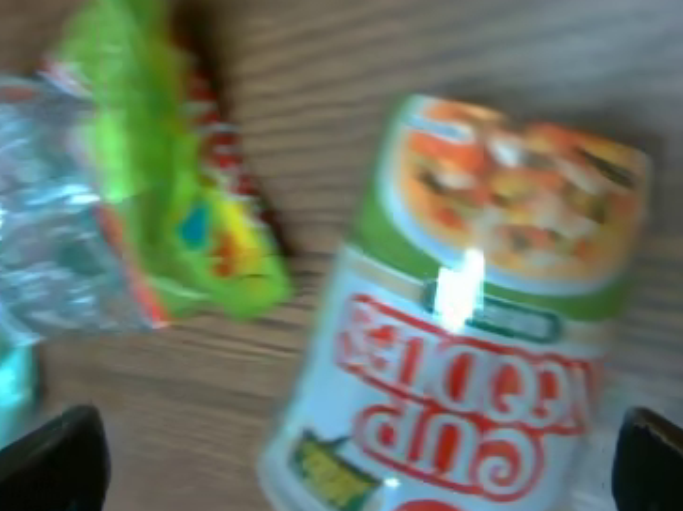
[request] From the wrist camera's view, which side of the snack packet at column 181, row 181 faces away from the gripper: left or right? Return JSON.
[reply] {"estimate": "left"}
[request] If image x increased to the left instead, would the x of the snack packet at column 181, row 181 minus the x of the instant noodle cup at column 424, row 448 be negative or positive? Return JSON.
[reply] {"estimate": "positive"}
